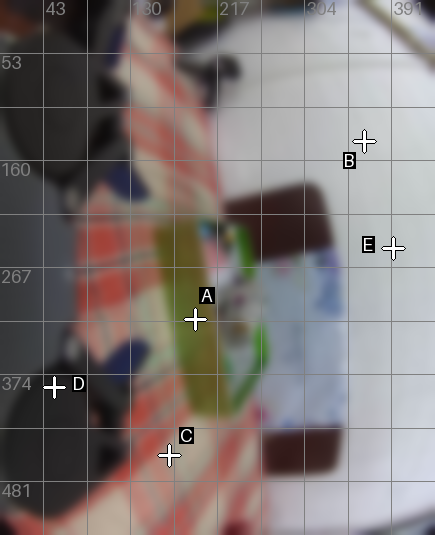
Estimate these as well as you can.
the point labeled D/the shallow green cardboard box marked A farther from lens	the shallow green cardboard box marked A
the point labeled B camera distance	48.9 cm
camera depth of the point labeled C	26.6 cm
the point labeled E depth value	48.7 cm
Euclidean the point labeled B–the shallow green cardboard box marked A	62.1 cm
